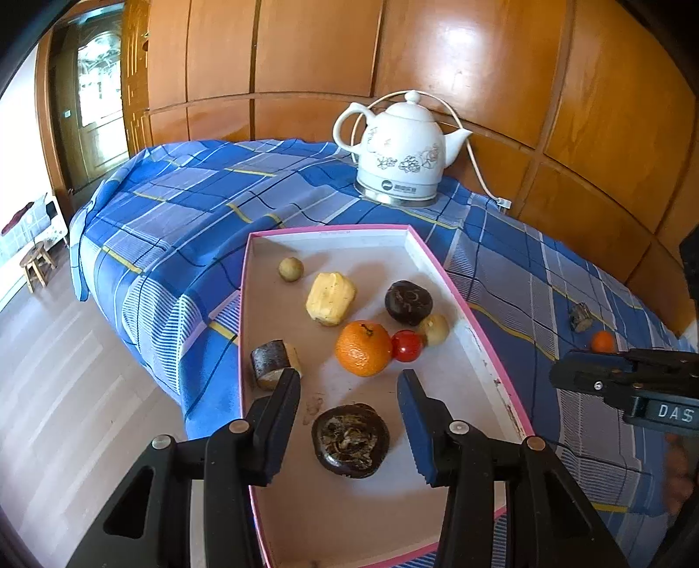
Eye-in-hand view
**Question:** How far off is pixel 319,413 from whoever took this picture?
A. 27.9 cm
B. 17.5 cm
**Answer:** B

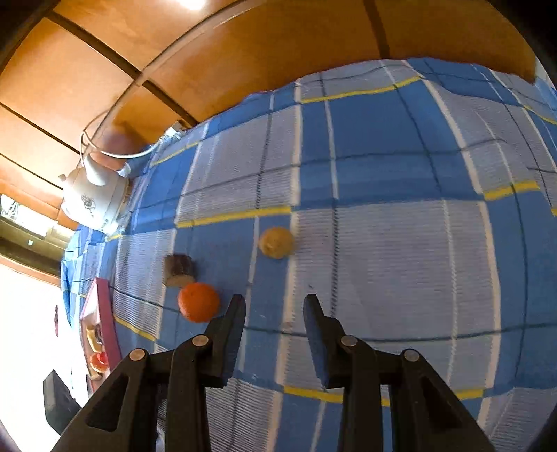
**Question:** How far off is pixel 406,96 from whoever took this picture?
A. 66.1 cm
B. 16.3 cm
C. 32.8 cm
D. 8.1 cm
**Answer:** B

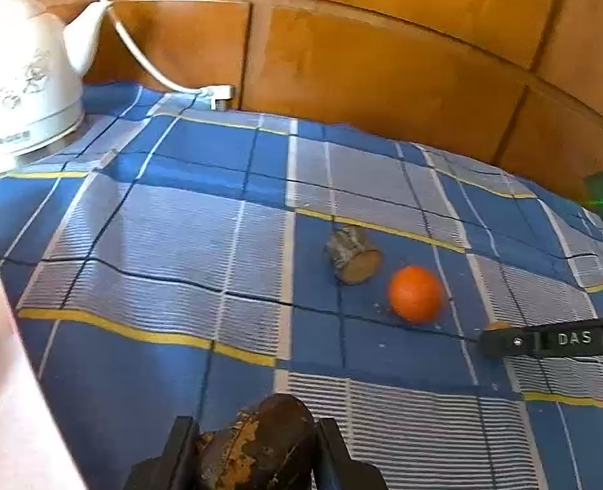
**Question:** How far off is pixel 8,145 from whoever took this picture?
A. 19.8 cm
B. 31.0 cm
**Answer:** B

